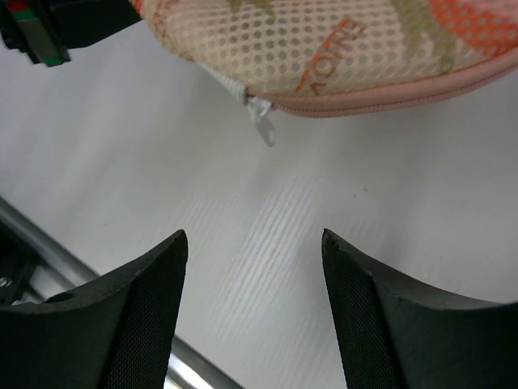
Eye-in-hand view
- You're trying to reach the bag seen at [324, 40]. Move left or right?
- From what I can see, right.
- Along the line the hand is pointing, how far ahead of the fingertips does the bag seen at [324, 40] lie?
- The bag seen at [324, 40]: 7 mm.
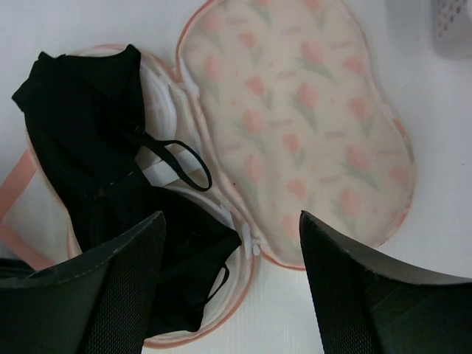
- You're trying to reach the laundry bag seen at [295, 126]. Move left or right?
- From what I can see, right.
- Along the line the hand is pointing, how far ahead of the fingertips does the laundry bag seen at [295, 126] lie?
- The laundry bag seen at [295, 126]: 158 mm.
